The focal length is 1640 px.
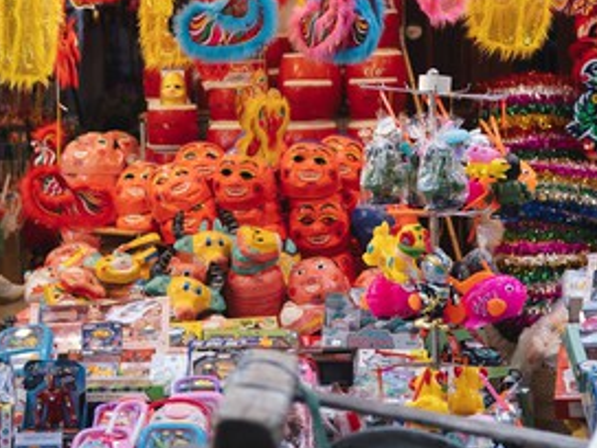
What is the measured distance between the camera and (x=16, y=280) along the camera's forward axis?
8519 mm

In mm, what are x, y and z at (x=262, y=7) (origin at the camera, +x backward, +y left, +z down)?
(-6554, 146, -866)

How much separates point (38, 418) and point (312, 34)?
206 centimetres

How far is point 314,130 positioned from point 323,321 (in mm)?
1563

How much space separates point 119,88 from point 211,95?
3736 mm

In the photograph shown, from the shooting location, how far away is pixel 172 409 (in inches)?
200

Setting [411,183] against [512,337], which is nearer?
[411,183]

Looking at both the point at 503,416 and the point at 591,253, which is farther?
the point at 591,253

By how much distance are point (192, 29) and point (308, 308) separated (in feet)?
3.91

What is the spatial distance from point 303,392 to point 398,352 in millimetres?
2570

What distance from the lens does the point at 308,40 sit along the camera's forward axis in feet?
21.3

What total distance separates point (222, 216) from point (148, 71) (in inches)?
43.9

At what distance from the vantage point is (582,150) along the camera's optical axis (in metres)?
7.19

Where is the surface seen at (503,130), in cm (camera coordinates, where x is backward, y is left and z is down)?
(-728, -91, -41)

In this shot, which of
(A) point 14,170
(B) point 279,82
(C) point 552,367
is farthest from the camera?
(A) point 14,170

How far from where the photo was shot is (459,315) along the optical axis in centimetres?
563

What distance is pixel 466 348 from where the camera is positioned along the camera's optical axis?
570cm

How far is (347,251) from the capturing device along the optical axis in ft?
23.1

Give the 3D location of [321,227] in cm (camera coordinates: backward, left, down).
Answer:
(-689, -10, 1)

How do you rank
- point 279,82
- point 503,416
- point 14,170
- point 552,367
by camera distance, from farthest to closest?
1. point 14,170
2. point 279,82
3. point 552,367
4. point 503,416

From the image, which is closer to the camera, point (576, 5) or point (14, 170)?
point (576, 5)

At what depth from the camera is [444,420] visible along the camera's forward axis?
3.09 m

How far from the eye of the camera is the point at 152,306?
6.06 meters
